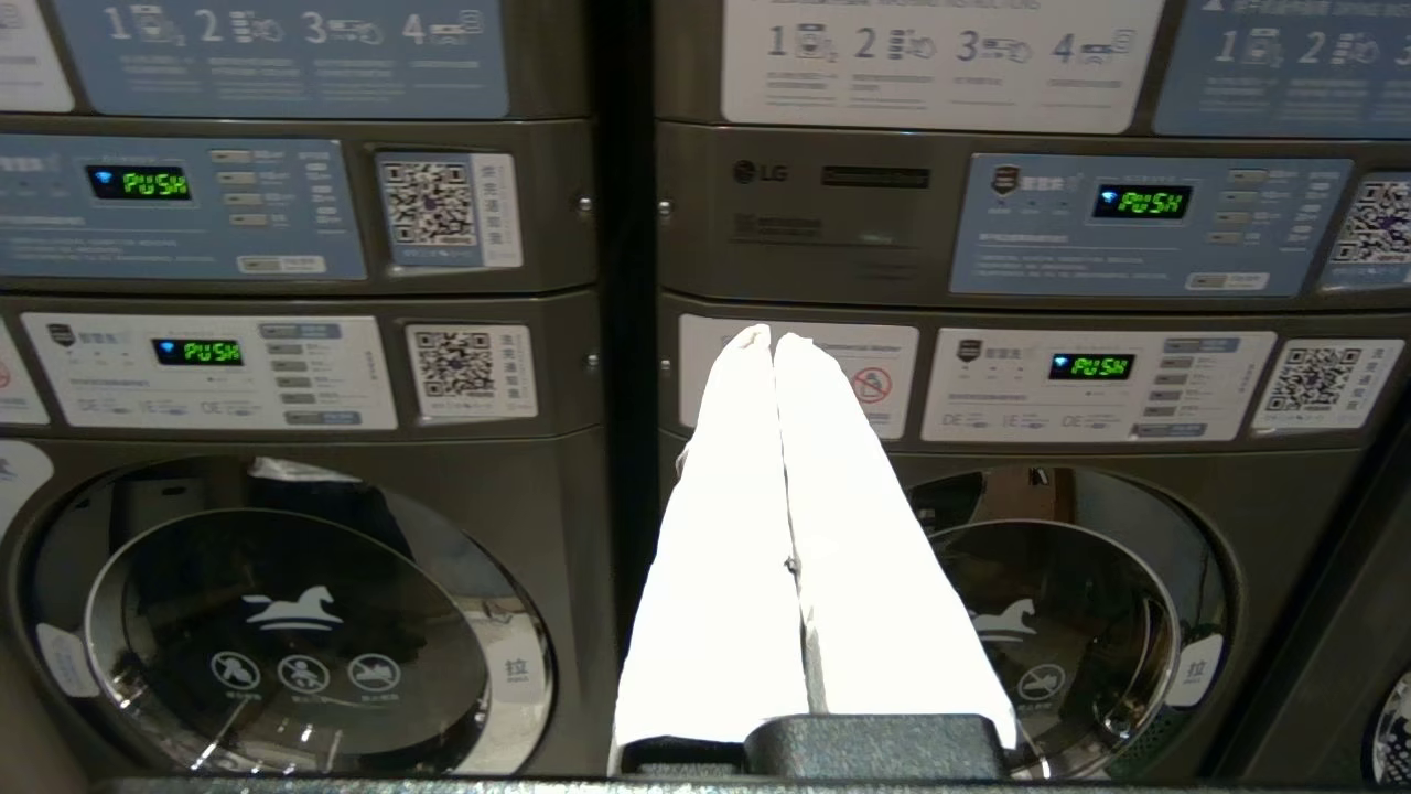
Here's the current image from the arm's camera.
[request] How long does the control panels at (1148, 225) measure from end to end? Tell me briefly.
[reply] That's around 28.3 cm.
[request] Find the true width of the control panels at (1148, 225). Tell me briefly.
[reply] Roughly 10.8 cm.
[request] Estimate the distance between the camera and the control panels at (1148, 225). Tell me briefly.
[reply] It's about 54.3 cm away.
